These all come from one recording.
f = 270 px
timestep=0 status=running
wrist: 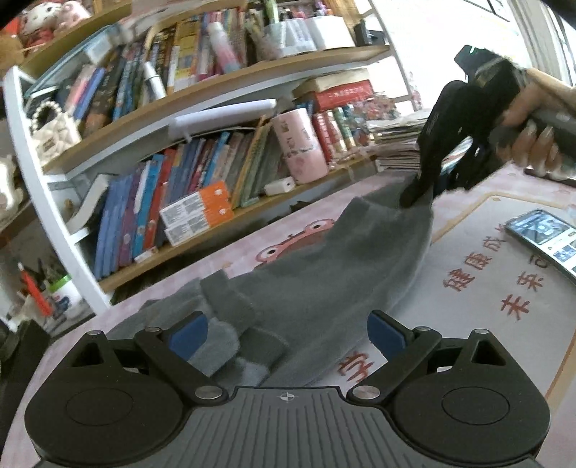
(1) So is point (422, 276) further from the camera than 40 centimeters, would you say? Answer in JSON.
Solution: {"estimate": false}
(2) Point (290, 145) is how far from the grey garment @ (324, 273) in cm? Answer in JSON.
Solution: {"estimate_cm": 37.0}
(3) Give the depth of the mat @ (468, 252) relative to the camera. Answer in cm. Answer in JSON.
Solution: {"estimate_cm": 23.6}
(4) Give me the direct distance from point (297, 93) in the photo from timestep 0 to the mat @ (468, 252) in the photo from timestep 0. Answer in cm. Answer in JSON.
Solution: {"estimate_cm": 66.3}
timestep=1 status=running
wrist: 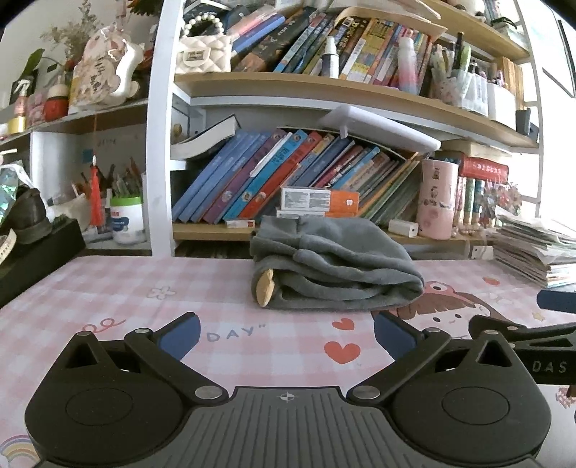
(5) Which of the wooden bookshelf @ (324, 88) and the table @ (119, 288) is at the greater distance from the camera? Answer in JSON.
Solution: {"estimate": "wooden bookshelf"}
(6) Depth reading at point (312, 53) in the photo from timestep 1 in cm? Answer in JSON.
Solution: {"estimate_cm": 45.0}
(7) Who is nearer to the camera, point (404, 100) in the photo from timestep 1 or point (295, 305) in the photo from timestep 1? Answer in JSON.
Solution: {"estimate": "point (295, 305) in the photo from timestep 1"}
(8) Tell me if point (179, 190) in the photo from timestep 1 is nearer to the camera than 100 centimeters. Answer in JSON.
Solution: {"estimate": true}
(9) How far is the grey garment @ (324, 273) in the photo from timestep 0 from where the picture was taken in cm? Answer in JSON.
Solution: {"estimate_cm": 28.3}
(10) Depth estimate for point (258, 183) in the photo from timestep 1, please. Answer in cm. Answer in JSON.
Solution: {"estimate_cm": 52.1}
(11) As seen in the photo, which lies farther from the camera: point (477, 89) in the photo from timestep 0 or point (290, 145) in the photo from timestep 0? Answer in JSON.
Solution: {"estimate": "point (290, 145) in the photo from timestep 0"}
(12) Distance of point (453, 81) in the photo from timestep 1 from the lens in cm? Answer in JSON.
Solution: {"estimate_cm": 41.4}
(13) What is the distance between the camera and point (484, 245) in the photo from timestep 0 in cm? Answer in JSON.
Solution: {"estimate_cm": 23.2}
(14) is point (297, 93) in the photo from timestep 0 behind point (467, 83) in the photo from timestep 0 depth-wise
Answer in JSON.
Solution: {"estimate": true}
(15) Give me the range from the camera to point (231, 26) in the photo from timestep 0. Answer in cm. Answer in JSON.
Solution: {"estimate_cm": 48.0}
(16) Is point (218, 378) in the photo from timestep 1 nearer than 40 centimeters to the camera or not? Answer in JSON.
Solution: {"estimate": true}
